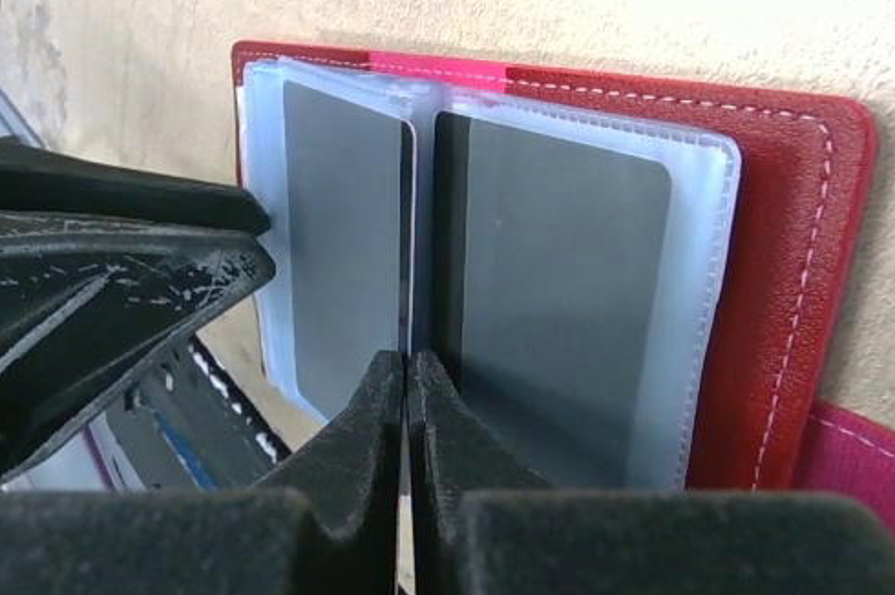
To reach the grey credit card located at (548,223), the hand has to go right.
The side offset from the fingertips to the red card holder located at (808,143) works out to 5.1 cm to the right.
